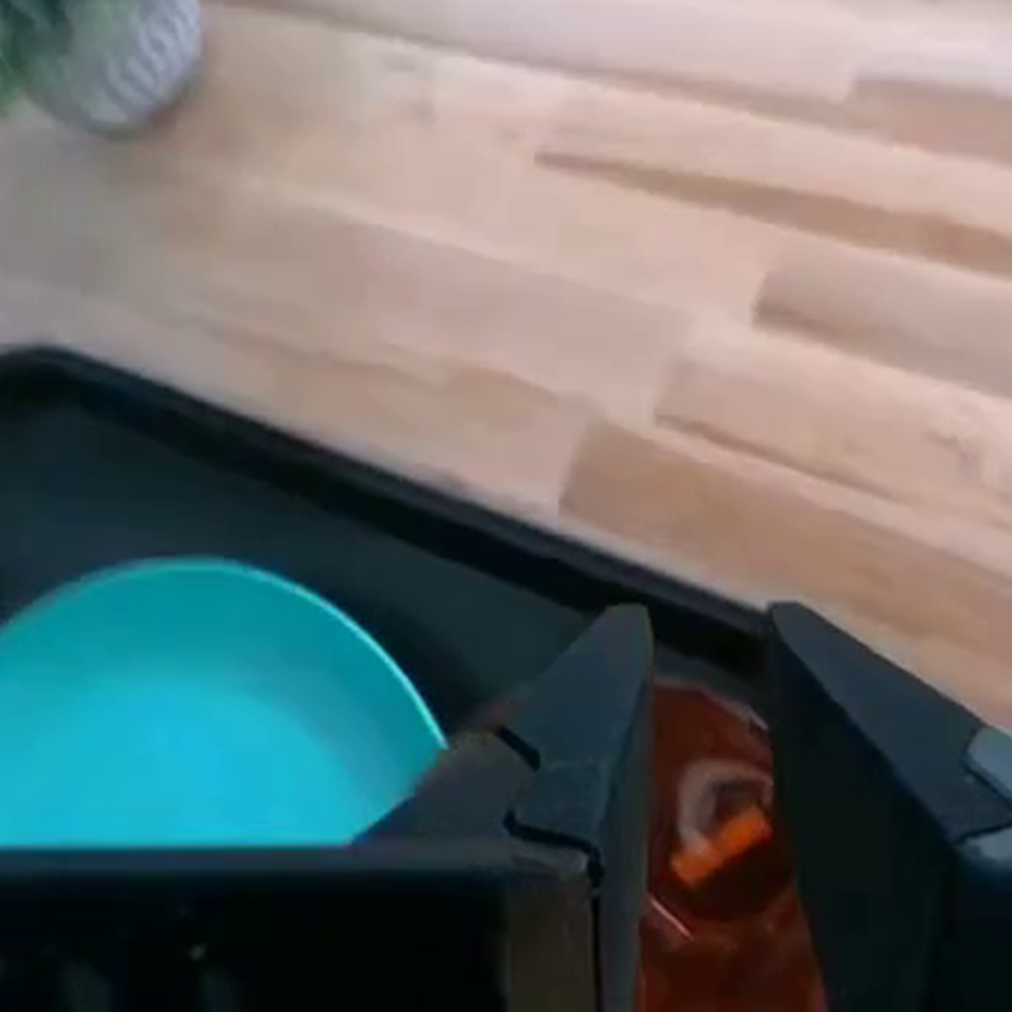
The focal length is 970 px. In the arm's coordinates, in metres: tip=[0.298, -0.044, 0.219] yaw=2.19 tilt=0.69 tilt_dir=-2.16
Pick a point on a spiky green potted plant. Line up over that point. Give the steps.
Spiky green potted plant: pixel (52, 22)
Where the gripper would land: (853, 713)
Offset right in the image ≈ -0.287 m
Offset up in the image ≈ 0.265 m
Image right, in the arm's axes = (cos(yaw), sin(yaw)) = (cos(2.19), sin(2.19)) = (-0.580, 0.814)
Image up, in the arm's axes = (-sin(yaw), cos(yaw)) = (-0.814, -0.580)
Move = offset right × image right + offset up × image up = -0.287 × (-0.580, 0.814) + 0.265 × (-0.814, -0.580) = (-0.049, -0.387) m
Goal = tip + move = (0.298, -0.044) + (-0.049, -0.387) = (0.249, -0.431) m
Distance to move = √((-0.049)² + (-0.387)²) = 0.390 m
Lined up to begin with (within 0.02 m)? 0.390 ≥ 0.02, so no
